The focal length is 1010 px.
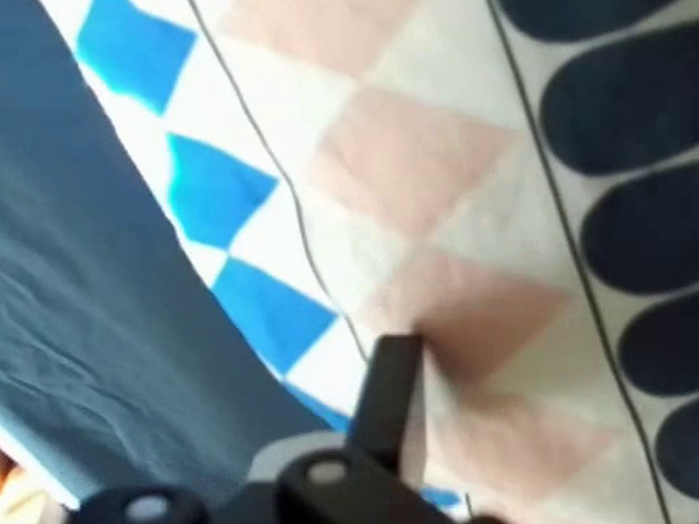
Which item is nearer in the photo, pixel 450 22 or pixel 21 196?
pixel 450 22

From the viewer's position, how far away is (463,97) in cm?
13.5

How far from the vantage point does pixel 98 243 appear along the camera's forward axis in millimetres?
345

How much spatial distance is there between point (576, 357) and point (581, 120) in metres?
0.04

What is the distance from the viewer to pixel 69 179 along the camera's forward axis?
0.32m

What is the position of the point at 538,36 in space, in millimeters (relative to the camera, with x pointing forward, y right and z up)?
(127, 24, 29)

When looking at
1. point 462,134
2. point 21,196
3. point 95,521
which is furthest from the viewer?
point 21,196

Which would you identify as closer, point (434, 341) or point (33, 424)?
point (434, 341)

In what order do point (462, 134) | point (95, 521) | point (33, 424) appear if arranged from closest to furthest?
point (95, 521)
point (462, 134)
point (33, 424)

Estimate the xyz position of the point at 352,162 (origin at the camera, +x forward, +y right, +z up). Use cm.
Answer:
(14.9, 0.1, 1.5)

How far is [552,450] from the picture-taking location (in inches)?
6.25

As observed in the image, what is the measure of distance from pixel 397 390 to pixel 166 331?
256mm

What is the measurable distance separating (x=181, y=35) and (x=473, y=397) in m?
0.07

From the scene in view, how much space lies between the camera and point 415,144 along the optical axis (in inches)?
5.60

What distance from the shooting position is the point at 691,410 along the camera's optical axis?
0.15 meters

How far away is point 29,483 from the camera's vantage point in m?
0.55

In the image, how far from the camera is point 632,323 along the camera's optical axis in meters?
0.14

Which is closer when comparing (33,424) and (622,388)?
(622,388)

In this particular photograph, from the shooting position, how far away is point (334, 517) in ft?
0.36

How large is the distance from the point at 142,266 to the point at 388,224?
0.700ft

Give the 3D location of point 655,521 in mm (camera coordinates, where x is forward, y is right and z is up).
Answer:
(158, 49, -42)

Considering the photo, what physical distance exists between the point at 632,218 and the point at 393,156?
0.04 metres

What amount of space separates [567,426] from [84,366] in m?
0.29
